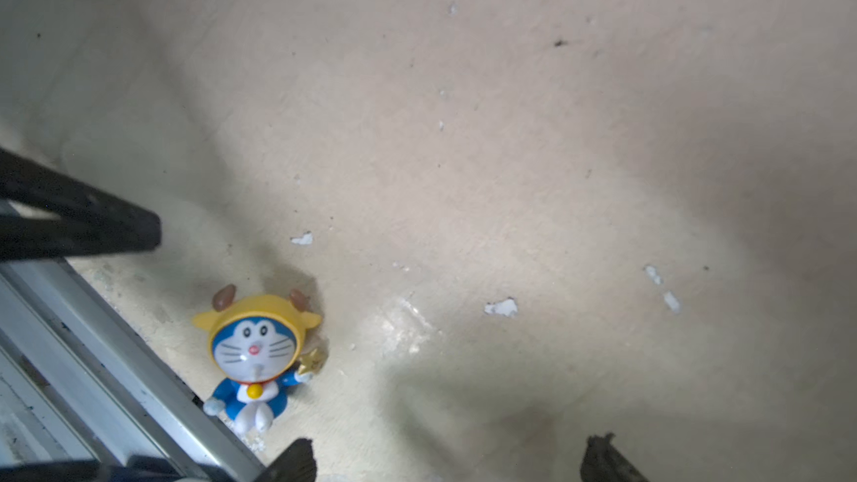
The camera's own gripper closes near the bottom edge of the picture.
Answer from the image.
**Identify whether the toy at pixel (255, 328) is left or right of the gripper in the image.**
Left

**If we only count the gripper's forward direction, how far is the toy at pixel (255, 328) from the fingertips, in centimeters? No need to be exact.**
3 centimeters

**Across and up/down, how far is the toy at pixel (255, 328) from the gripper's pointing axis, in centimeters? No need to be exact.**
6 centimeters left / 2 centimeters up

